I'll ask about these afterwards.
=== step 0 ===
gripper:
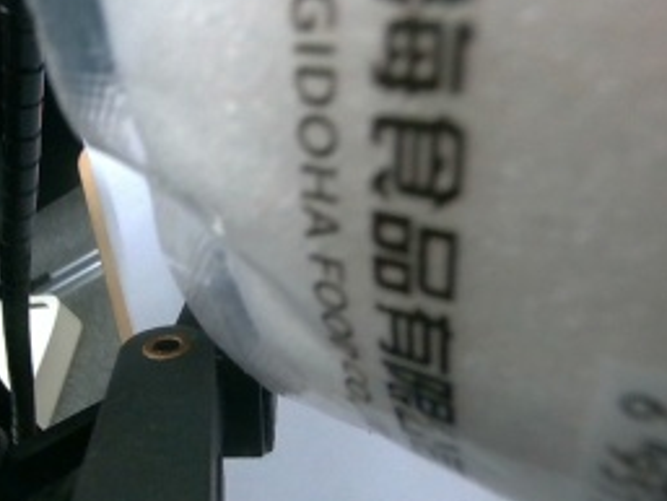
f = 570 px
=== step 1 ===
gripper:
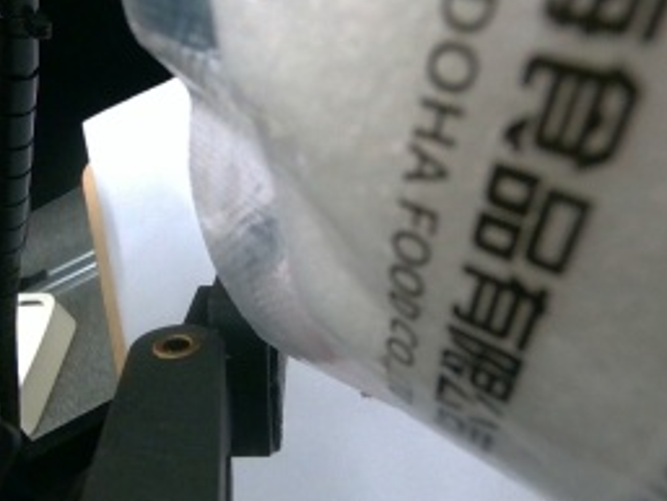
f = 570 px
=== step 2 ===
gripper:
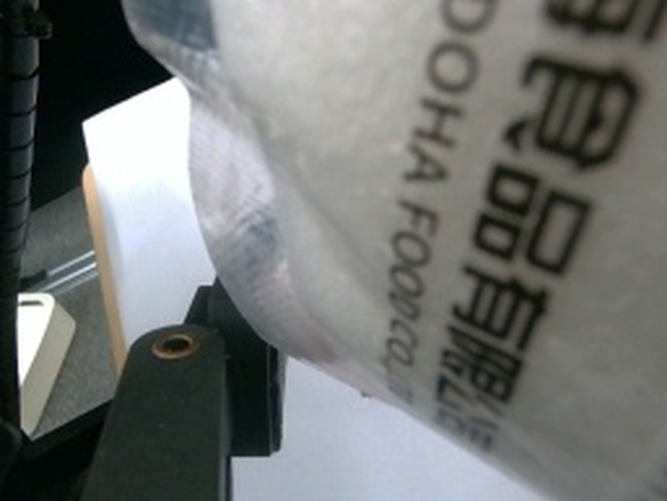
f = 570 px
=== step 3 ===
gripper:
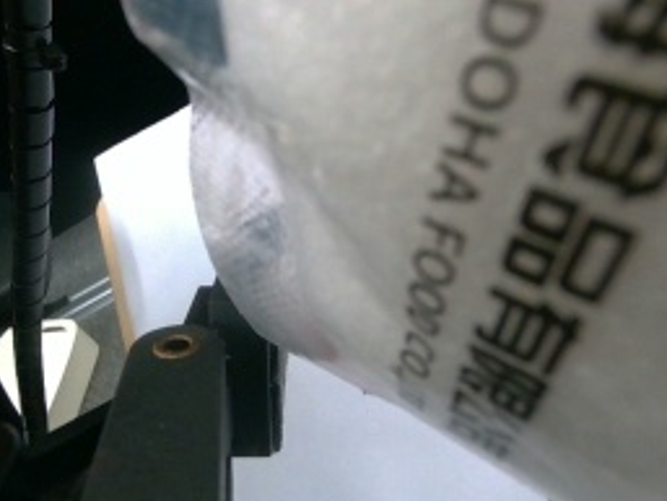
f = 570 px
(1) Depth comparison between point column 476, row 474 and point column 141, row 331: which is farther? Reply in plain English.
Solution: Looking at point column 476, row 474 and point column 141, row 331, the one further back is point column 141, row 331.
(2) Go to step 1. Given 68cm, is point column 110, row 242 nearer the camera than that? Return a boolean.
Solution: True
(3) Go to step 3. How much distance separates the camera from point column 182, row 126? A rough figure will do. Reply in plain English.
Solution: Point column 182, row 126 has a depth from the camera of 38cm.
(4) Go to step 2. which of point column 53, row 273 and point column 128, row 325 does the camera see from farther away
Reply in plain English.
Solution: Of the pair point column 53, row 273 and point column 128, row 325, the one farther out is point column 53, row 273.
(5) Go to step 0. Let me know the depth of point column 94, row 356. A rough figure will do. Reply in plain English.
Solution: The camera is separated from point column 94, row 356 by 115cm.
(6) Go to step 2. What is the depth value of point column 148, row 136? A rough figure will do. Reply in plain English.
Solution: From the lens, point column 148, row 136 is about 35cm away.
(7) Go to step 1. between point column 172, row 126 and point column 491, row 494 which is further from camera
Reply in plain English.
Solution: When point column 172, row 126 and point column 491, row 494 are compared by camera distance, the farther is point column 172, row 126.
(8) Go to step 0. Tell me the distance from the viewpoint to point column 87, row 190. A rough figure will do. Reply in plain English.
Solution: From the look of it, point column 87, row 190 is 33cm from the camera.
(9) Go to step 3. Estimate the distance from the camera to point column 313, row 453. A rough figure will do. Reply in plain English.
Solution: From the look of it, point column 313, row 453 is 22cm from the camera.
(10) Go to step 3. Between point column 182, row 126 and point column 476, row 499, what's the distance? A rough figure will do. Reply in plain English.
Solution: A straight line from point column 182, row 126 to point column 476, row 499 would be 29cm long.
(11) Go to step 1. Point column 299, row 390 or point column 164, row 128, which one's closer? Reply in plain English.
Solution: Between point column 164, row 128 and point column 299, row 390, the one closer to the camera is point column 299, row 390.
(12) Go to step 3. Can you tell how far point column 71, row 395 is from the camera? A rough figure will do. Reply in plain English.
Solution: Relative to the camera, point column 71, row 395 sits at a depth of 111cm.
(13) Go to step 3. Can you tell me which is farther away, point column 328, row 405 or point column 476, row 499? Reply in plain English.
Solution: Of the pair point column 328, row 405 and point column 476, row 499, the one farther out is point column 328, row 405.
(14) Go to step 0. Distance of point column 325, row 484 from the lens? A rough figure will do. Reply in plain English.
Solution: Point column 325, row 484 appears at a camera distance of 19cm.
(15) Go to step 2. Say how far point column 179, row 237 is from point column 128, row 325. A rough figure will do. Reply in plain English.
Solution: Point column 128, row 325 lies at a distance from point column 179, row 237 of about 5cm.
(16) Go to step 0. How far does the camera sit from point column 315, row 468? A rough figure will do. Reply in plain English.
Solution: From the lens, point column 315, row 468 is about 20cm away.
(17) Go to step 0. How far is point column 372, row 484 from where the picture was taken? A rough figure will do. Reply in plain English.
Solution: In camera coordinates, point column 372, row 484 has a depth of 19cm.
